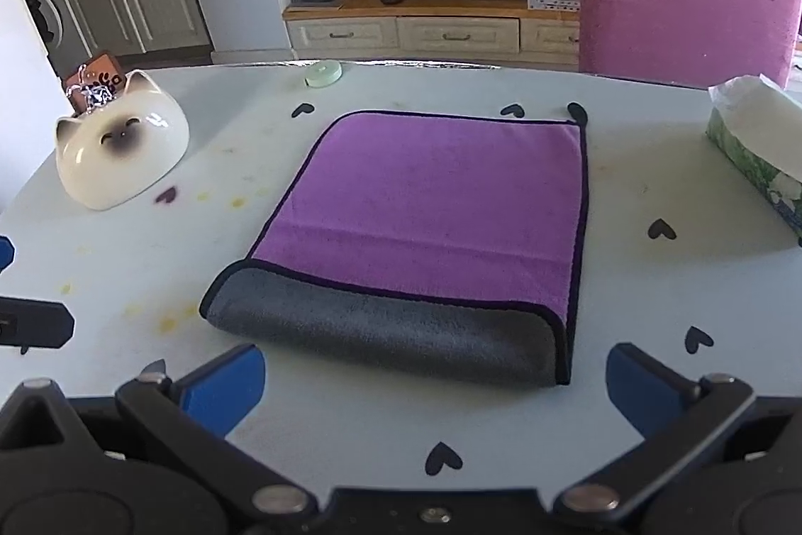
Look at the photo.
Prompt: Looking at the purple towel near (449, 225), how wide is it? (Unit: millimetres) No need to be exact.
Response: 296 millimeters.

